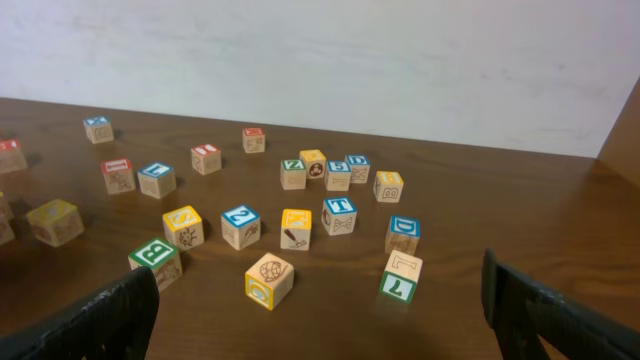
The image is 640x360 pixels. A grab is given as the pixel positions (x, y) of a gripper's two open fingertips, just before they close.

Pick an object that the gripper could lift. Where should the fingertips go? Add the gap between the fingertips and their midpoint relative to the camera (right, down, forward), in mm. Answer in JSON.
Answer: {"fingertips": [[318, 186], [370, 173]], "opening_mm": 90, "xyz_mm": [40, 1, 456]}

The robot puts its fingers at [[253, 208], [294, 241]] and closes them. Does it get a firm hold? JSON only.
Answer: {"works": false, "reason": "finger_hits_object"}

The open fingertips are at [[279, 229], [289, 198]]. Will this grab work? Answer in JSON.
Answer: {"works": false, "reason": "finger_hits_object"}

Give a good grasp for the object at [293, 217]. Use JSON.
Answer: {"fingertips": [[271, 234], [318, 237]]}

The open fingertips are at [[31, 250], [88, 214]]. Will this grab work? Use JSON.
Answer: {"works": true}

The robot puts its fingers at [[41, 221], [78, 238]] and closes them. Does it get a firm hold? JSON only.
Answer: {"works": true}

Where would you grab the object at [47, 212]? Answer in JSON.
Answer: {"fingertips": [[30, 244], [86, 217]]}

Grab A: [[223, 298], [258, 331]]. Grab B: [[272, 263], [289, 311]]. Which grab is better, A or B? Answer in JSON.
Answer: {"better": "B", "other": "misses"}

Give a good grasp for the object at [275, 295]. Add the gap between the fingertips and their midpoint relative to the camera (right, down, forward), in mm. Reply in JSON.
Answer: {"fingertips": [[240, 285], [276, 315]], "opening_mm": 44, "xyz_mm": [-50, 103, 275]}

